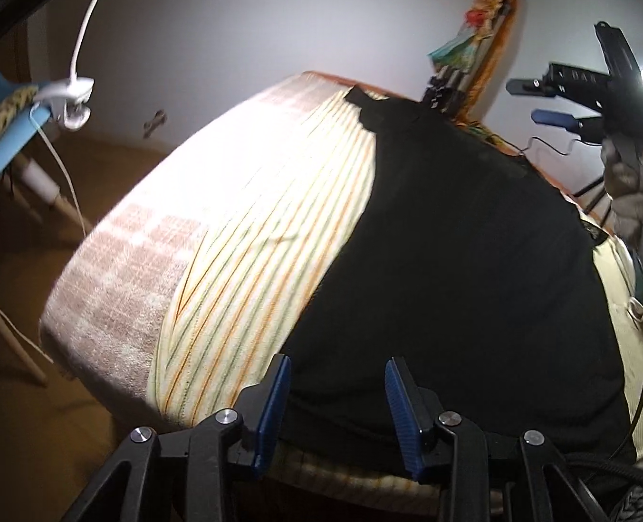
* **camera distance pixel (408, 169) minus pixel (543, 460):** 25.0 centimeters
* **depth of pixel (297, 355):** 15.7 centimeters
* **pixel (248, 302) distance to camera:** 17.9 centimeters
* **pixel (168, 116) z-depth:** 70.8 centimeters
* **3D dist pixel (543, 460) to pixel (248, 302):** 17.1 centimeters
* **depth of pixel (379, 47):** 46.3 centimeters
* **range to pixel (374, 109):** 38.5 centimeters
